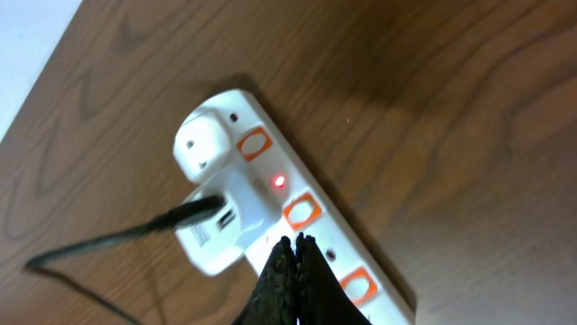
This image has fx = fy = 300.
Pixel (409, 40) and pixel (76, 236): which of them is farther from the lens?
The farther one is pixel (76, 236).
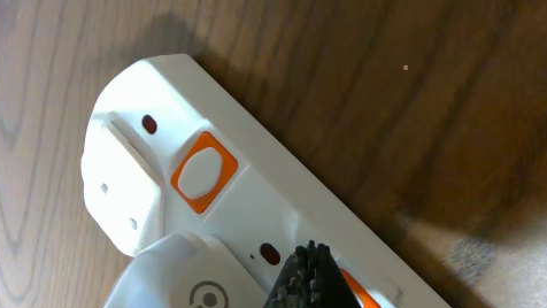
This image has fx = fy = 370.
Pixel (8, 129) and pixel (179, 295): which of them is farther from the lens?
The farther one is pixel (8, 129).
